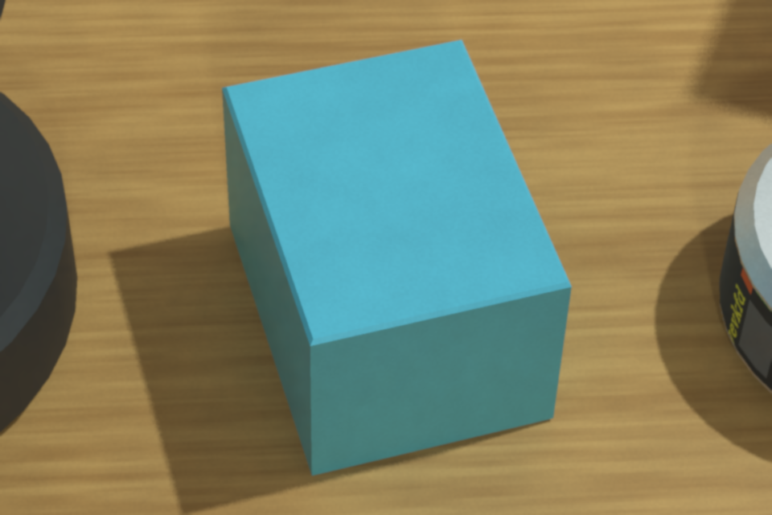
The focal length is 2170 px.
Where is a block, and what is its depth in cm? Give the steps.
Location: (393, 255)
Opposite edges: (354, 61), (445, 444)
Apparent size = sqrt((445 - 354)**2 + (444 - 61)**2) = 394 px
Real size ~ 9.4 cm
Distance = focal length * real size / apparent size = 2170 * 9.4 / 394 = 51.8 cm
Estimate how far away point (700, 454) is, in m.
0.515
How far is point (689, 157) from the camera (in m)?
0.574
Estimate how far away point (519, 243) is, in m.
0.486
